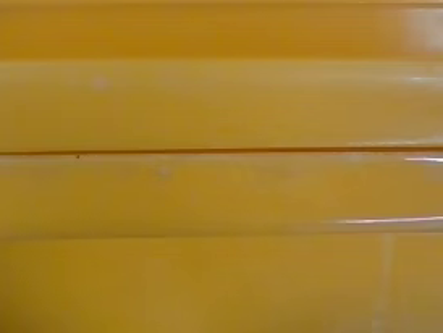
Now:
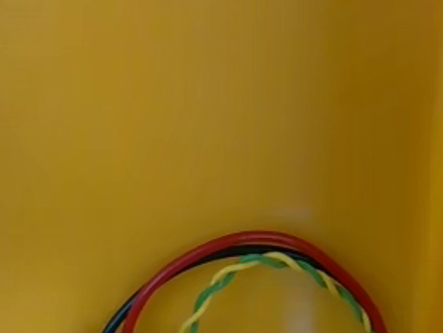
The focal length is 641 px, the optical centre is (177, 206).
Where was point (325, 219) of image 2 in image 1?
out of view
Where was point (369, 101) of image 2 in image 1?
out of view
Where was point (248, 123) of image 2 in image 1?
out of view
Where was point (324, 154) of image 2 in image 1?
out of view
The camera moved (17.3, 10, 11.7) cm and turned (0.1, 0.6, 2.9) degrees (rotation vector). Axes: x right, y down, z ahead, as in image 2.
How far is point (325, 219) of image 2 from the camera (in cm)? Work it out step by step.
Match in image 1: out of view, so can't triangulate
Depth ≈ 11.5 cm
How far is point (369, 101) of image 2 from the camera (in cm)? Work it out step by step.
Match in image 1: out of view, so can't triangulate
Depth ≈ 10.8 cm
